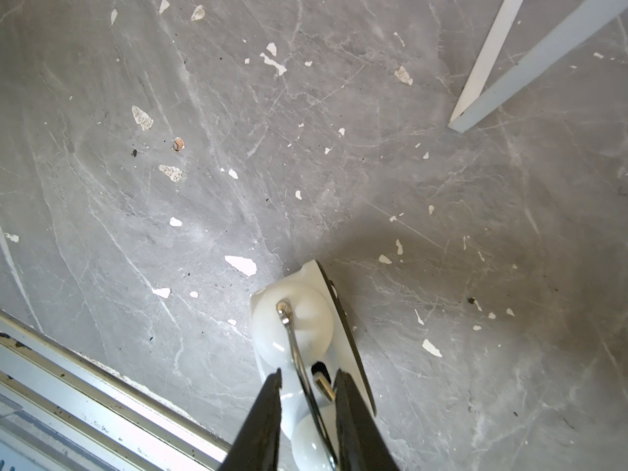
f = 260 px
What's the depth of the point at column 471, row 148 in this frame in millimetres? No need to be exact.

201

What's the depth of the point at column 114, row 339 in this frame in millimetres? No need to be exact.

213

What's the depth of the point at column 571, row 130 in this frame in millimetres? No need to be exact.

198

